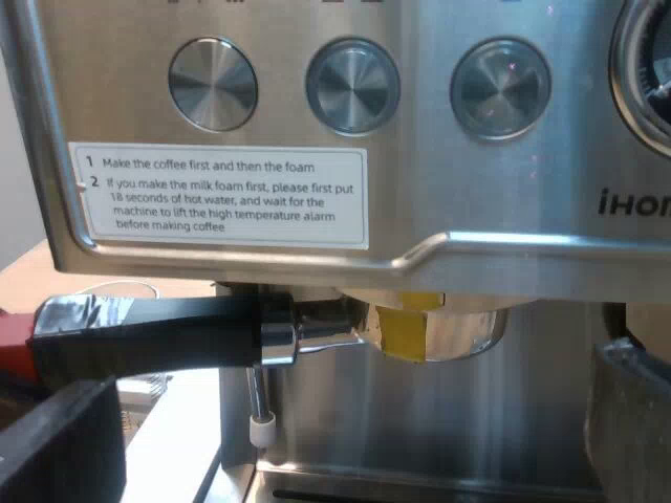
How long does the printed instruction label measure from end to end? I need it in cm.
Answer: 7.0 cm
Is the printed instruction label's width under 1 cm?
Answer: Nope
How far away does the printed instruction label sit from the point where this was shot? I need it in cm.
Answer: 15.4 cm
